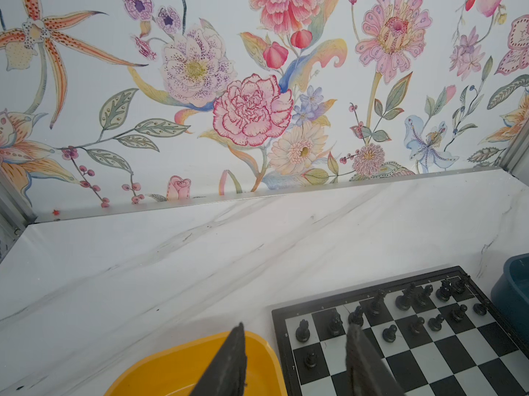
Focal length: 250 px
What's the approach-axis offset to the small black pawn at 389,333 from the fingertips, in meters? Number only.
0.143
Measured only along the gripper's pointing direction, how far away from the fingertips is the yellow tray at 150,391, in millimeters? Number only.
82
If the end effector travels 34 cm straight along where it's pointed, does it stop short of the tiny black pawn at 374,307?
No
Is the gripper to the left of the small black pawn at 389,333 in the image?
Yes
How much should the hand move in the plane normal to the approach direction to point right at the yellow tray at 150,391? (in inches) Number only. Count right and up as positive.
[-5.8, -7.3]
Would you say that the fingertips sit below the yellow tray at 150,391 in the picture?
No
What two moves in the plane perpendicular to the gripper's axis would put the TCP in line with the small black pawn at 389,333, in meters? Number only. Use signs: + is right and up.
[0.118, -0.189]
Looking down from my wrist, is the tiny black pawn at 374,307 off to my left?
No
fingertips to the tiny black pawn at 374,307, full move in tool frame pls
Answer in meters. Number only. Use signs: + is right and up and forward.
[0.109, -0.185, 0.176]
